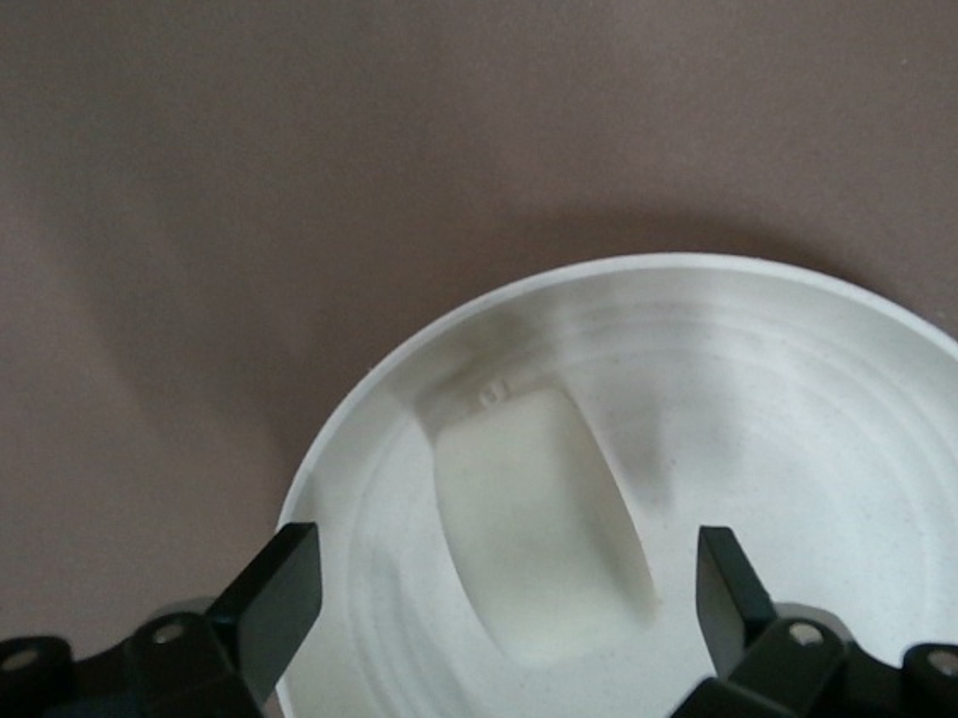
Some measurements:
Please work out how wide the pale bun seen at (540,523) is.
approx. 4.3 cm
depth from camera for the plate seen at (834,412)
approx. 16.4 cm
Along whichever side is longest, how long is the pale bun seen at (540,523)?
approx. 6.2 cm
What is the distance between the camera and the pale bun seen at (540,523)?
approx. 15.0 cm
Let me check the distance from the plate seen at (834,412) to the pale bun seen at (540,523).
approx. 7.8 cm
